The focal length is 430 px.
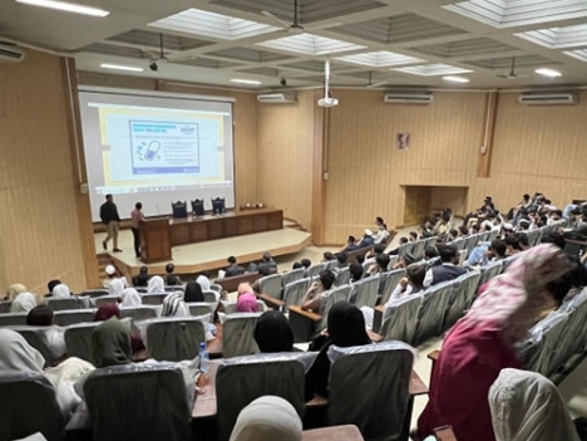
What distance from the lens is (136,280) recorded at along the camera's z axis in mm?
7841

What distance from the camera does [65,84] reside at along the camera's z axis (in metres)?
8.51

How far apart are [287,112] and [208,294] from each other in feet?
31.1

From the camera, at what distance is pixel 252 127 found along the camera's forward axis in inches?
597

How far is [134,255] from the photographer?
35.8 feet

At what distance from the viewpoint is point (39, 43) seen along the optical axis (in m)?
7.74

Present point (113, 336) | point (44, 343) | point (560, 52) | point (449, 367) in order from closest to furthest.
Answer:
point (449, 367), point (113, 336), point (44, 343), point (560, 52)

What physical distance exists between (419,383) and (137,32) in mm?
7102

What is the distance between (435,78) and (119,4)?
25.9ft

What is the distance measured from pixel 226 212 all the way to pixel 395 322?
34.4 feet

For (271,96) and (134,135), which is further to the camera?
(271,96)

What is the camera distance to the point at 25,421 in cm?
220

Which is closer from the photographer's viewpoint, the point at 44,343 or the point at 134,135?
the point at 44,343

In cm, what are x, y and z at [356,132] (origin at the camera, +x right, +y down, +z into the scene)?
(202, -265, 1331)

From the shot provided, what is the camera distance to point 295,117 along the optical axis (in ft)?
46.3

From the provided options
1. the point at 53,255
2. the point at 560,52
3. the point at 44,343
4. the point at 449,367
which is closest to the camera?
the point at 449,367

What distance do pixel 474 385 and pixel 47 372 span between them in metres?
2.62

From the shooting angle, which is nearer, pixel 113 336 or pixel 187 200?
pixel 113 336

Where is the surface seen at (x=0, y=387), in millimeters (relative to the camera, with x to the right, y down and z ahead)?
(-1382, 805, 2131)

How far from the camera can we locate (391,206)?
13.4m

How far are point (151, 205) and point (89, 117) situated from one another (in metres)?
2.65

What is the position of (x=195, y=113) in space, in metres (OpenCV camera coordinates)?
(-2.76, -3.02, 13.07)

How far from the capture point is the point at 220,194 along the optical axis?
1404 cm
